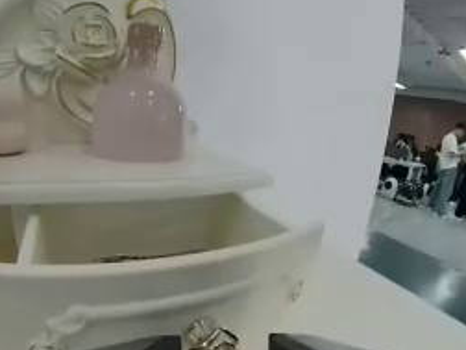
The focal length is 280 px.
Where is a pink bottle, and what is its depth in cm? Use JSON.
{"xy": [135, 113], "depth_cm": 19.4}
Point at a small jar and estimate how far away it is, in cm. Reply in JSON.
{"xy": [4, 121], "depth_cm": 17.1}
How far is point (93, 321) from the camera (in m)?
0.09
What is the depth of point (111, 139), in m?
0.20
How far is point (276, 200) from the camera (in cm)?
48.9
